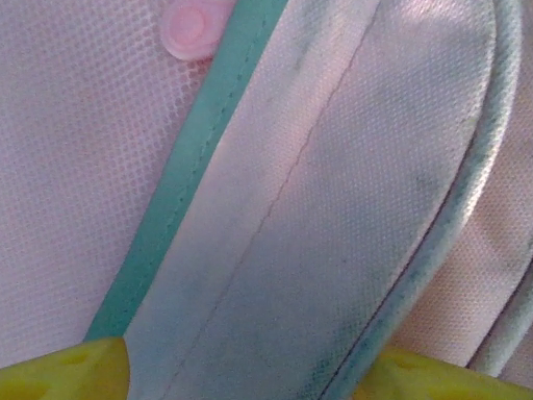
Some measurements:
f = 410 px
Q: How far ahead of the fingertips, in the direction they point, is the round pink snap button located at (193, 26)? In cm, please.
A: Around 2.6 centimetres to go.
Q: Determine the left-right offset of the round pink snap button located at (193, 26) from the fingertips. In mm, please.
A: That's 10 millimetres to the left.
